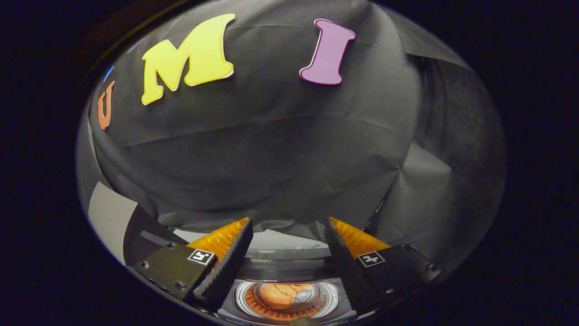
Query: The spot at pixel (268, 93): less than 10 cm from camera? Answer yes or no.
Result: no
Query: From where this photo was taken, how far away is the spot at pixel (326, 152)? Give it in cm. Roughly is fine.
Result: roughly 48 cm
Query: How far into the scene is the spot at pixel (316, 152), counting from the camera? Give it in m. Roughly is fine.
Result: roughly 0.48 m
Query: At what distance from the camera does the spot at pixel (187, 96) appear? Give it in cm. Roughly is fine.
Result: roughly 28 cm
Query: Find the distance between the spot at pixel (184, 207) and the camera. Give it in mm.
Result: roughly 607 mm
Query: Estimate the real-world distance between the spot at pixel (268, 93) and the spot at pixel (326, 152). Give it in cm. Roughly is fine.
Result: roughly 28 cm
